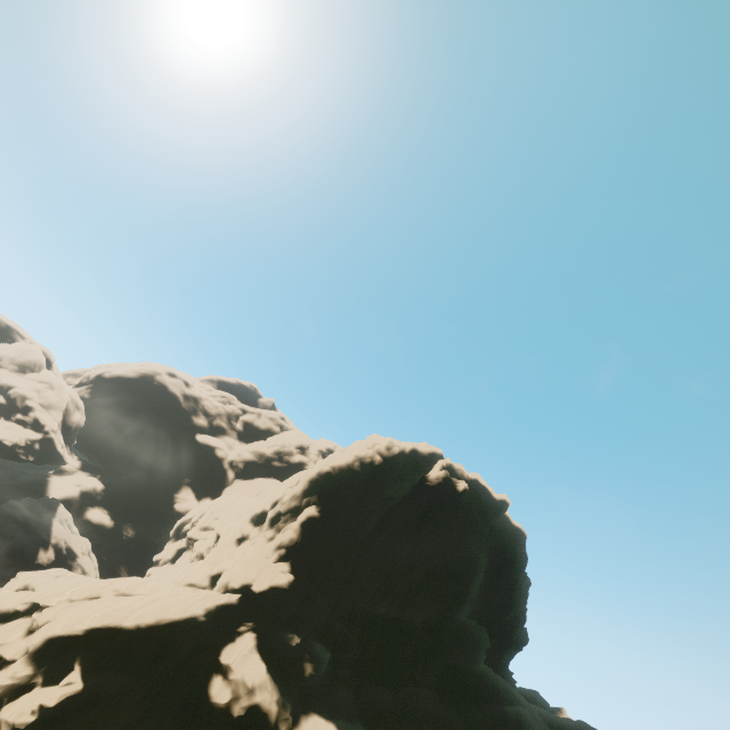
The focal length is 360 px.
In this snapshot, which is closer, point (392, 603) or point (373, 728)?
point (373, 728)

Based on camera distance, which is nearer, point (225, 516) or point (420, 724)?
point (420, 724)

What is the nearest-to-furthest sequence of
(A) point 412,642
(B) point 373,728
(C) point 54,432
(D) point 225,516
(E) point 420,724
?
(B) point 373,728 → (E) point 420,724 → (A) point 412,642 → (D) point 225,516 → (C) point 54,432

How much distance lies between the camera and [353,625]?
3256 centimetres

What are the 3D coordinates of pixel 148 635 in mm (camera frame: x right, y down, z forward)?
(-13435, 16838, 22688)

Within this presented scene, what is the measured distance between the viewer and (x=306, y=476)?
1455 inches

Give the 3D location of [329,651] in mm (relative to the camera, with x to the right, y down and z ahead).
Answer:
(-2793, 22301, 28375)

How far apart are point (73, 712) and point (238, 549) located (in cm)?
1695

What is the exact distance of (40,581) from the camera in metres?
40.4

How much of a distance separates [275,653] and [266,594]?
3909 millimetres

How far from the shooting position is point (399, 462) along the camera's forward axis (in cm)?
3862

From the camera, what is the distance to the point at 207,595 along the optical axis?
27.3 m

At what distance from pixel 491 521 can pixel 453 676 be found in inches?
622

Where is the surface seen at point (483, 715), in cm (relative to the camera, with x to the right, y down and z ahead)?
(1016, 3018, 3141)

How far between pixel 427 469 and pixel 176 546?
35.4 m

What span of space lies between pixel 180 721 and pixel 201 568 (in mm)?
11908

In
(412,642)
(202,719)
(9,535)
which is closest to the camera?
(202,719)

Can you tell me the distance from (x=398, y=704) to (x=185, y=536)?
3605 cm

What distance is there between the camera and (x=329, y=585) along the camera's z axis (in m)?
33.2

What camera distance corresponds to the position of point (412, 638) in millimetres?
34656

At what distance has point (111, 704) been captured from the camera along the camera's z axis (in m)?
20.4

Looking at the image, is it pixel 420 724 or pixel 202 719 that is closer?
pixel 202 719

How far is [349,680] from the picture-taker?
29.1m
